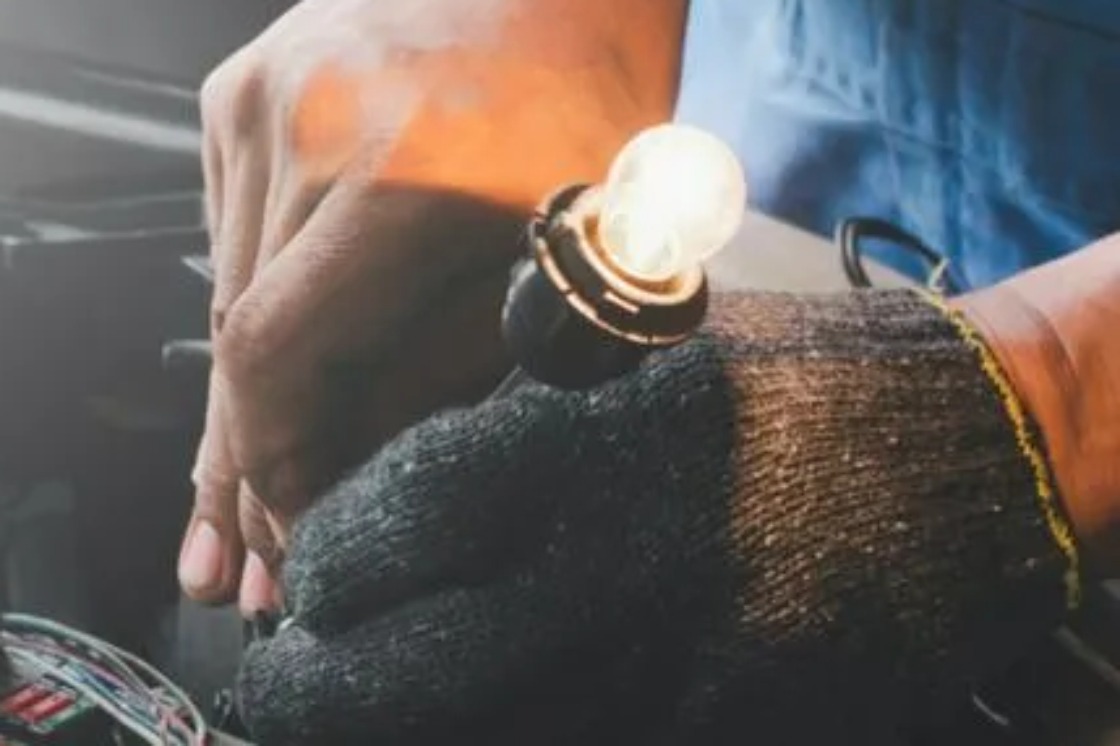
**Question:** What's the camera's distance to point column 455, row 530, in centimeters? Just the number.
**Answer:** 63.3

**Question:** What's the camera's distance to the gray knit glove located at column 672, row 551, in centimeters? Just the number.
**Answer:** 62.0

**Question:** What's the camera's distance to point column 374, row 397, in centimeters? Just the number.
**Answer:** 69.5

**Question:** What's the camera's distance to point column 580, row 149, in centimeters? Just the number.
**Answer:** 68.9

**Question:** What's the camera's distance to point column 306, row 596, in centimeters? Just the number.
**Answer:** 66.1

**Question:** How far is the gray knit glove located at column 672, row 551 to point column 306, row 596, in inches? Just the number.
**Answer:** 3.2

